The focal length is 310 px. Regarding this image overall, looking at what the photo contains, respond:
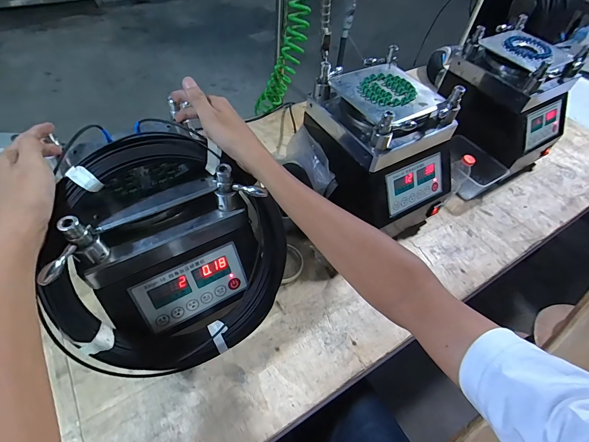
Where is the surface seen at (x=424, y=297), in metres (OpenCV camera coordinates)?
(0.135, 0.079, 0.319)

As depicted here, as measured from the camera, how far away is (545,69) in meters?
0.658

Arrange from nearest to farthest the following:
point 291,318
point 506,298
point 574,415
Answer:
1. point 574,415
2. point 291,318
3. point 506,298

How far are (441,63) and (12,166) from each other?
1285mm

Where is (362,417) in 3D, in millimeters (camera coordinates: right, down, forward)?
(131, 379, 592)

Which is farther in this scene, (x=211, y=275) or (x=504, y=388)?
(x=211, y=275)

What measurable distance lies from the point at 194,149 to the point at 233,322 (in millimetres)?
248

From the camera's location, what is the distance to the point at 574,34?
1.324 meters

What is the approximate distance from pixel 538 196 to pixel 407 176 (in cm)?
48.8

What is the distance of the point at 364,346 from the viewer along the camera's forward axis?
56.2 cm

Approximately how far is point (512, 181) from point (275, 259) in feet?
2.552

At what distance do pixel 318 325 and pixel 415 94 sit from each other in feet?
1.528

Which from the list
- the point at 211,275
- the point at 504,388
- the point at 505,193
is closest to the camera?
the point at 504,388

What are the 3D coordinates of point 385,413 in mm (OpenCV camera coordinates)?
(186, 393, 624)

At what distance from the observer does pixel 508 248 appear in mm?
714

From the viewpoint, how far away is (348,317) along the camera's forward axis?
59.5 cm

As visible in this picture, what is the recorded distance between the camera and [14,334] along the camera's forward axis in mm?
254

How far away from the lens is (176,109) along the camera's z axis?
1.597 ft

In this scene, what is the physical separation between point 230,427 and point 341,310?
27.1cm

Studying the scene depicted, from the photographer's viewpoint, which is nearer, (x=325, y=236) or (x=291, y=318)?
(x=325, y=236)

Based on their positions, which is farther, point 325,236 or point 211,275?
point 211,275

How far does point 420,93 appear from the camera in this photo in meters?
0.590

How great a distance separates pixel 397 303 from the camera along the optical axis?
33.3 centimetres
